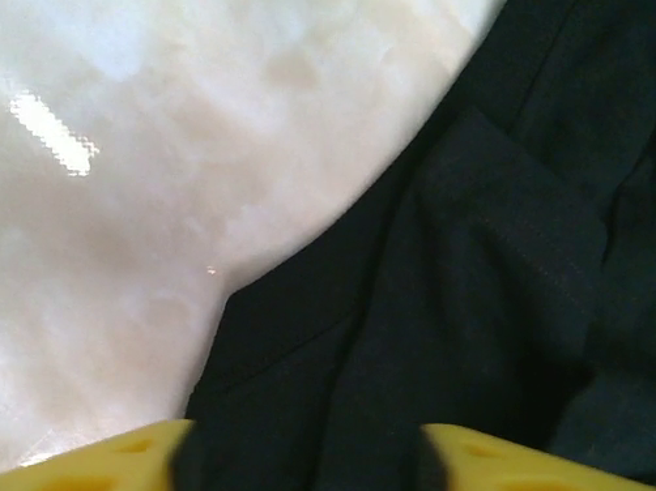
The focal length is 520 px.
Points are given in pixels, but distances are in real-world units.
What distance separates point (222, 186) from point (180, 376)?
0.050 meters

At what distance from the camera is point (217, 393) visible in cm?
13.0

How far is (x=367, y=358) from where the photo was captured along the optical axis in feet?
0.453

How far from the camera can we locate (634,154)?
0.166 meters

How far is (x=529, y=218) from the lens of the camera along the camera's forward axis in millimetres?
146

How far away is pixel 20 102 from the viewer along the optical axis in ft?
0.366

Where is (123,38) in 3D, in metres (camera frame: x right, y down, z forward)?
(-0.048, -0.048, 0.119)

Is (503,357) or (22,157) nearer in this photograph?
(22,157)

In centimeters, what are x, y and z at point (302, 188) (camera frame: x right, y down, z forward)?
(-0.7, -1.5, 13.8)

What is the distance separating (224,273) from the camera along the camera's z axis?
131mm

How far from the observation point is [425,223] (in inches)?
5.61

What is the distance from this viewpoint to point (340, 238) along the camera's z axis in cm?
14.0

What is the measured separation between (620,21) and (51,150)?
17.3 centimetres

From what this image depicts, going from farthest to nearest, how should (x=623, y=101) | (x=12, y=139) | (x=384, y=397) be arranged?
(x=623, y=101), (x=384, y=397), (x=12, y=139)

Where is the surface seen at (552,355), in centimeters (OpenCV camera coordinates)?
(6.5, 3.2, 15.0)

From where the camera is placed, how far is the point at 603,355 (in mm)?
165

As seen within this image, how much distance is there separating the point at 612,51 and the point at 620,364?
10.0 centimetres

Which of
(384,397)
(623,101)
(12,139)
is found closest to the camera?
(12,139)

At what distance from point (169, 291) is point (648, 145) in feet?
0.522

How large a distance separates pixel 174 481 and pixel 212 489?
0.185ft

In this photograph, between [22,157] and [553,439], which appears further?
[553,439]

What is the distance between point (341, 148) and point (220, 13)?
45 millimetres
